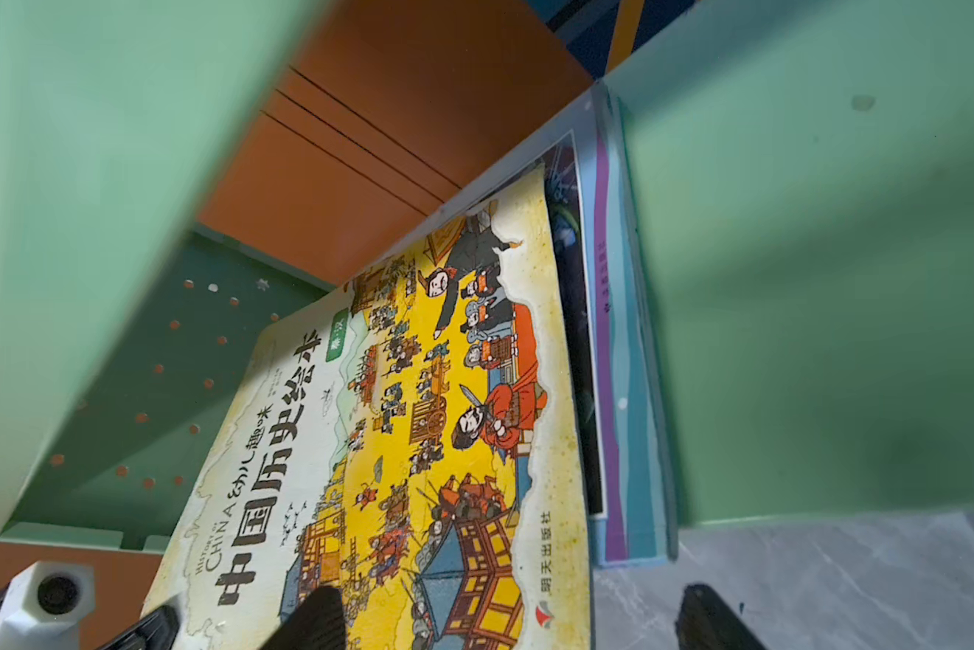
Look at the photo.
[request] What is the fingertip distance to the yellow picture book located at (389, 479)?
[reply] The yellow picture book located at (389, 479) is 0.125 meters away.
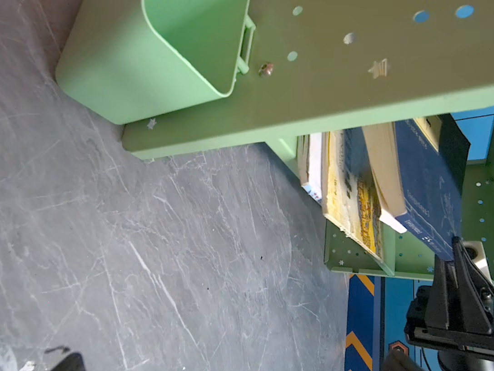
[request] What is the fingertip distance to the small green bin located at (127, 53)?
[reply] The small green bin located at (127, 53) is 0.134 meters away.
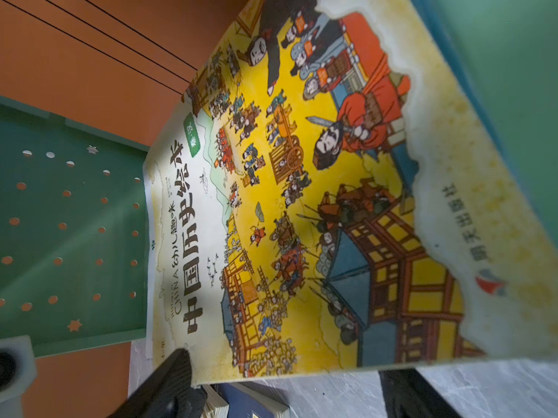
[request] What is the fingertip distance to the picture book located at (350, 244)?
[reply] The picture book located at (350, 244) is 0.049 meters away.
